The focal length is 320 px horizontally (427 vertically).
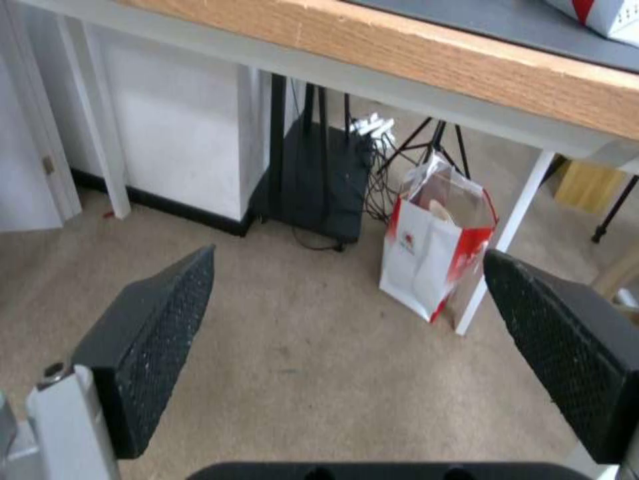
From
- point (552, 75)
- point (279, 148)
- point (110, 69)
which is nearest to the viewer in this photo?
point (552, 75)

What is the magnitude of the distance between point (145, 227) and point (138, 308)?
1.295 meters

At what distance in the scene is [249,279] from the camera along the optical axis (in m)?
1.135

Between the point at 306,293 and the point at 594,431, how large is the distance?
1066mm

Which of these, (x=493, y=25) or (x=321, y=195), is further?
(x=321, y=195)

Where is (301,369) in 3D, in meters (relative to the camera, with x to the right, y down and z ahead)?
(-0.058, 0.282, 0.966)

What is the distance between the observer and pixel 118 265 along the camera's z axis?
110.6 centimetres

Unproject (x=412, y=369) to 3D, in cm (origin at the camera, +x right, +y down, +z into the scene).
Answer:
(28.5, 29.4, 101.4)

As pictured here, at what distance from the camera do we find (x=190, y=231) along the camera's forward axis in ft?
4.028

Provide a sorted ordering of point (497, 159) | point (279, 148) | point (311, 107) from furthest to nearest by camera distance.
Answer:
point (497, 159), point (311, 107), point (279, 148)

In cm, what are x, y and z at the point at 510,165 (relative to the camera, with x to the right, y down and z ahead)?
(114.6, -35.5, 194.2)

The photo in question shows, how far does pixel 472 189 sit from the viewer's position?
3.721 ft

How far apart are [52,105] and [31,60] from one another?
0.208 m

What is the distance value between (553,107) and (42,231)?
4.872 feet

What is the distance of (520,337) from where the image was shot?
0.103 meters

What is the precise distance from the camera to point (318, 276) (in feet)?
3.870

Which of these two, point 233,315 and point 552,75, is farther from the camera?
point 233,315

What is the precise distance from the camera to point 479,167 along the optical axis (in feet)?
6.115

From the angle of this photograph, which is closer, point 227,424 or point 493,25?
point 493,25

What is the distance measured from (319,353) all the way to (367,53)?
869mm

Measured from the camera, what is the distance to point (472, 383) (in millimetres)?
1016

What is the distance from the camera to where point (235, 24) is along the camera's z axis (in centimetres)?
21.9

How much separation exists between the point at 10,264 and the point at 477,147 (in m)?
2.268
